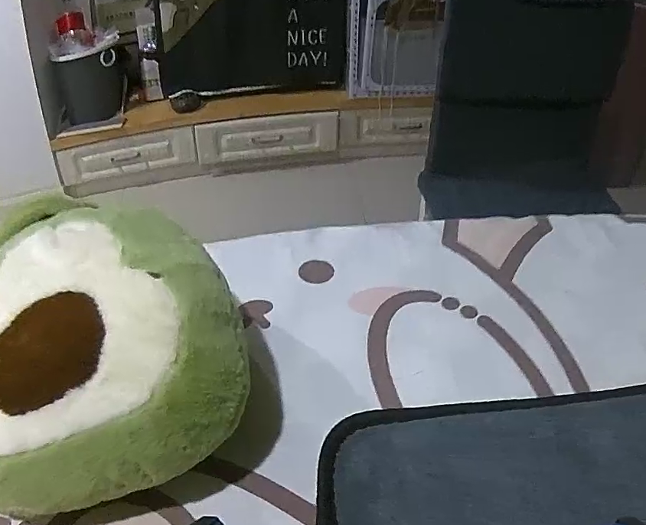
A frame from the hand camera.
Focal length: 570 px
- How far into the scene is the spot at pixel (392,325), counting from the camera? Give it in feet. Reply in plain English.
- 1.2 feet.
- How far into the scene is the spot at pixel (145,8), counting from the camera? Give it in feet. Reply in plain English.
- 6.1 feet.
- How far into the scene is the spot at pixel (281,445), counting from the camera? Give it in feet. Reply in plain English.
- 1.0 feet.
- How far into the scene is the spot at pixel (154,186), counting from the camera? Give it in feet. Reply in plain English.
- 6.6 feet.
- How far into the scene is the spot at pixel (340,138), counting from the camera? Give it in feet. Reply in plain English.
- 6.6 feet.
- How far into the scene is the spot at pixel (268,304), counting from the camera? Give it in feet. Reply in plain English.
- 1.2 feet.
